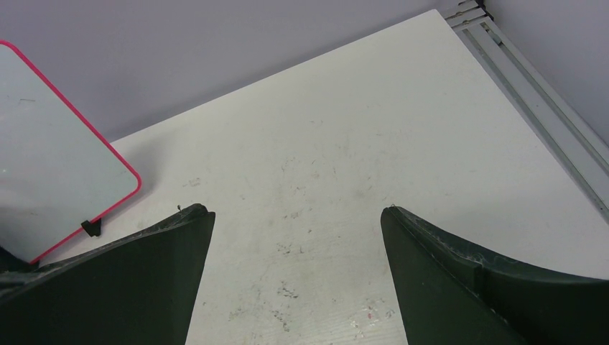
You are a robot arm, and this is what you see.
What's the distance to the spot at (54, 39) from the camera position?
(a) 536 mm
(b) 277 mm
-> (a) 536 mm
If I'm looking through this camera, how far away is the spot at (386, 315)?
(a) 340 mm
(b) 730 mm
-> (a) 340 mm
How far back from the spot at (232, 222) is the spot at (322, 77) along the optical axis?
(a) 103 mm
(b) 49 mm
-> (a) 103 mm
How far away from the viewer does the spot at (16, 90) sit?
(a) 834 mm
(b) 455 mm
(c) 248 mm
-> (b) 455 mm
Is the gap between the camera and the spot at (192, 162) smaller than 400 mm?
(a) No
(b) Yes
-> (a) No
